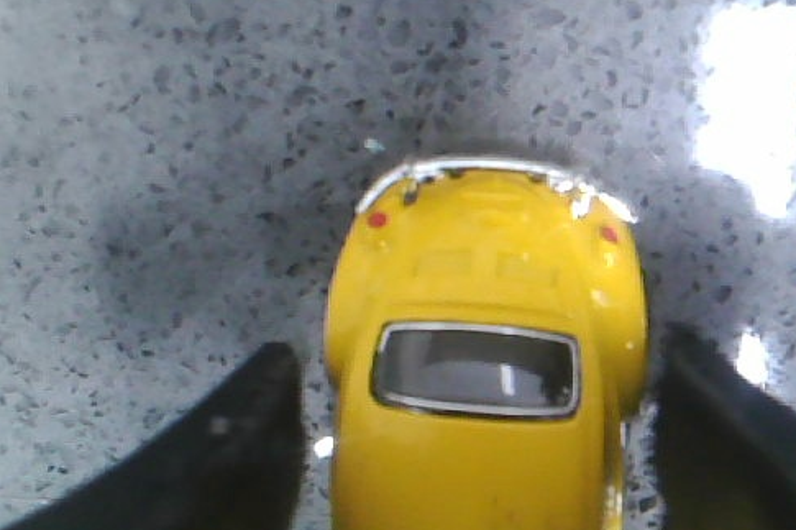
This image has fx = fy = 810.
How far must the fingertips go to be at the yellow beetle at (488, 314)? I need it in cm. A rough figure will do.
3 cm
